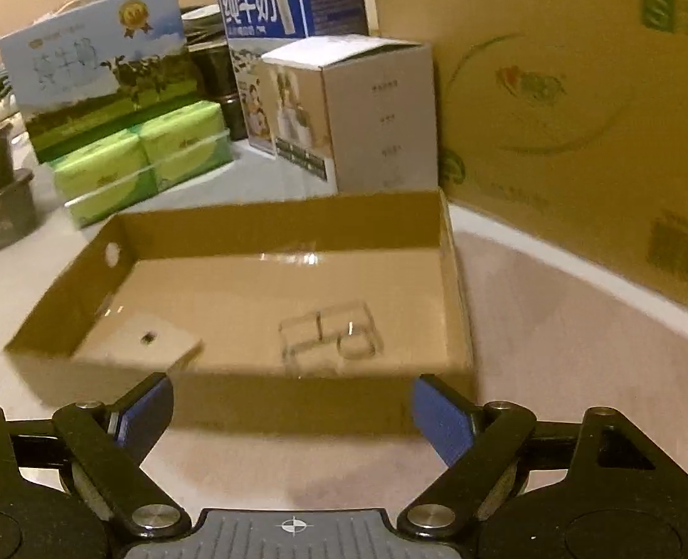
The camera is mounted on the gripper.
Input: which one is more distant the point at (161, 28) or the point at (646, 497)
Output: the point at (161, 28)
Input: Please tell me the depth of the point at (189, 456) as seen from the camera. Roughly is fine.
Output: about 289 mm
Input: Can you see whether the point at (638, 117) or the point at (41, 217) is farther from the camera?
Output: the point at (41, 217)
Input: Depth of the point at (581, 199) from the viewer? Roughly is fine.
Output: about 385 mm
Input: What distance is the point at (504, 143) from the camera at? Roughly is fine.
Output: about 424 mm
Input: Distance from the point at (41, 217) to the point at (504, 143)? Roughly is fine.
Output: about 676 mm
